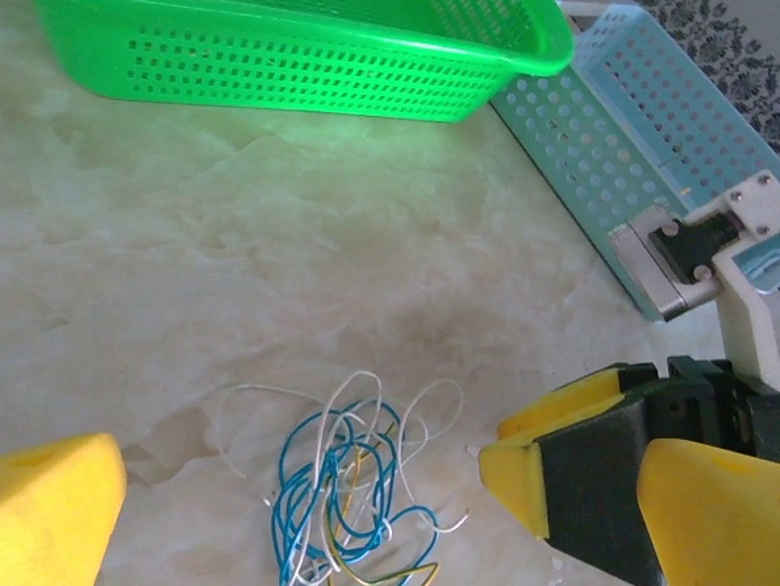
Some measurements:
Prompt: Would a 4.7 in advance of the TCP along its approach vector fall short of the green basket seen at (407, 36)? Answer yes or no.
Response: yes

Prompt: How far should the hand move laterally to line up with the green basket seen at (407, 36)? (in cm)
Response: 1.4 cm right

